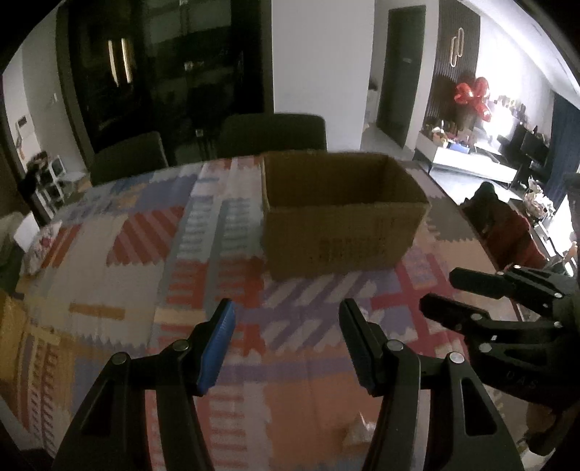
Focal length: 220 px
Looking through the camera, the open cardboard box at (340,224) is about 27.3cm away.
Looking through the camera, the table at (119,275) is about 36.0cm away.
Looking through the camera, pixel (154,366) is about 6.2cm away.
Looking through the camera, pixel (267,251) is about 30.5cm away.
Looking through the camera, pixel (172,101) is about 111.0cm away.
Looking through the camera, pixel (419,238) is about 42.1cm away.
